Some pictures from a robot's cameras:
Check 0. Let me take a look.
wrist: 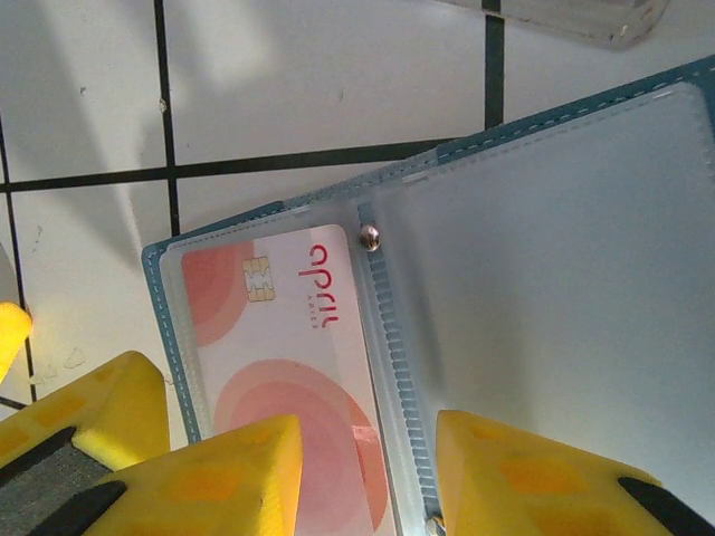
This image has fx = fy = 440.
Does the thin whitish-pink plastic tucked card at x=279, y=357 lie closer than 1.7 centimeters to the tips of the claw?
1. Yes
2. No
2

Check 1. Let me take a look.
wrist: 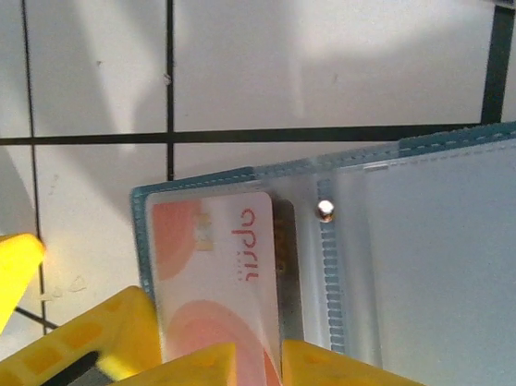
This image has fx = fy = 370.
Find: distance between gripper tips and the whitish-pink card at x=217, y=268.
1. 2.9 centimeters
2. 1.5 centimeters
1

